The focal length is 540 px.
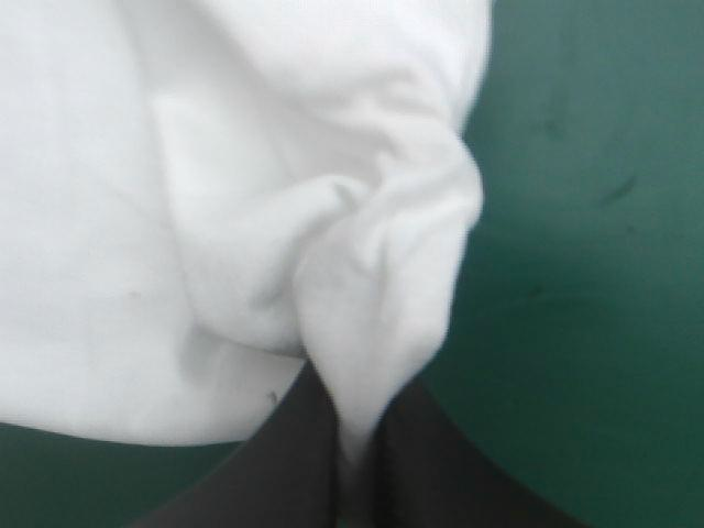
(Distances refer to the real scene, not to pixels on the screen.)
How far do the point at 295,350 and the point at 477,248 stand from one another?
51 mm

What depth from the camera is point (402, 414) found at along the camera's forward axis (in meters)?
0.088

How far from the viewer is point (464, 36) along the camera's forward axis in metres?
0.117

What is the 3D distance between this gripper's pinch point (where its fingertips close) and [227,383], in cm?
3.8

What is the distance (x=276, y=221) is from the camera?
0.411ft

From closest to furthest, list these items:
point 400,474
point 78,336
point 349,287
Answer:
point 400,474, point 349,287, point 78,336

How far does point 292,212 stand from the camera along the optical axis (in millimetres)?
124

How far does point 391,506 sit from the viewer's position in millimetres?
74

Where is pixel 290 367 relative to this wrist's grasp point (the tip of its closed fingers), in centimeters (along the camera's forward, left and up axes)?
(1.0, 1.6, 0.1)

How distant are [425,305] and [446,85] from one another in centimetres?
4.7

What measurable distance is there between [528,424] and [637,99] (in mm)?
85

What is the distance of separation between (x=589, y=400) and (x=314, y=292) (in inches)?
3.13

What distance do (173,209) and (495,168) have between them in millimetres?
79

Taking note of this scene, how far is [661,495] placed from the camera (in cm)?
14.4

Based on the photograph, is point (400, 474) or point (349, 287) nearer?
point (400, 474)

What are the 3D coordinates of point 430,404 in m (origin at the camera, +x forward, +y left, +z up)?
(0.091, -0.013, -0.028)

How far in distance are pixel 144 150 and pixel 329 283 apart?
61 mm

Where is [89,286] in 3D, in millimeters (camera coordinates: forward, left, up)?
(150, 72, -13)

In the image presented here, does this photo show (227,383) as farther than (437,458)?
Yes

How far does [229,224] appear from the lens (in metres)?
0.130

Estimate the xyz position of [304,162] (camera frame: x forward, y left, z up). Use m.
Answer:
(0.127, 0.011, 0.018)

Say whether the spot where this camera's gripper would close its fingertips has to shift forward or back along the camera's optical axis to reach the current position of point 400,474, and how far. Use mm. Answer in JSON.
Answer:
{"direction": "back", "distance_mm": 51}

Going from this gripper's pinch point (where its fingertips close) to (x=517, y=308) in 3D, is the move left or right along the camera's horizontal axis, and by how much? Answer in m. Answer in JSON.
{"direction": "right", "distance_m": 0.041}

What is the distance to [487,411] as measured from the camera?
14.6cm

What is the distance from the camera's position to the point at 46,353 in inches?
6.15

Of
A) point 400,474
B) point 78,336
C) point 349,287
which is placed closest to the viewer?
point 400,474
